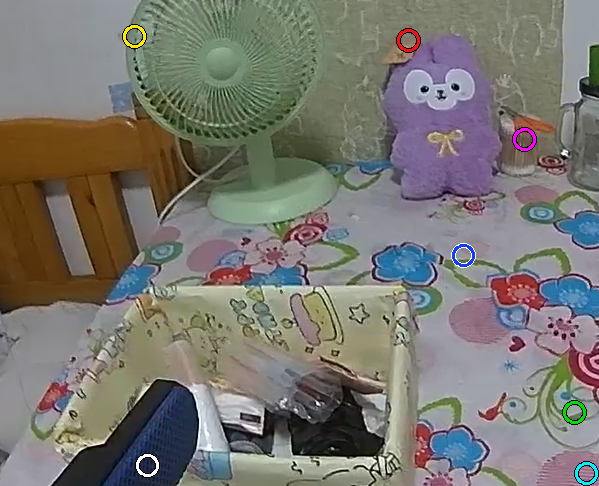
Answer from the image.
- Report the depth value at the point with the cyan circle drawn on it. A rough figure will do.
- 32 centimeters
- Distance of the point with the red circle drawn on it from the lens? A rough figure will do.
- 75 centimeters
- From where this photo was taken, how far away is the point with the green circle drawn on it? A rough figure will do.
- 37 centimeters
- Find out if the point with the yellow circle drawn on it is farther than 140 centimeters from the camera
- no
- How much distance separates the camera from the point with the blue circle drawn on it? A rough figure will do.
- 58 centimeters
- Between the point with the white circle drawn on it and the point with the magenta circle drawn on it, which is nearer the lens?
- the point with the white circle drawn on it
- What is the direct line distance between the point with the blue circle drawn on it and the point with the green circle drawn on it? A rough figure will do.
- 24 centimeters
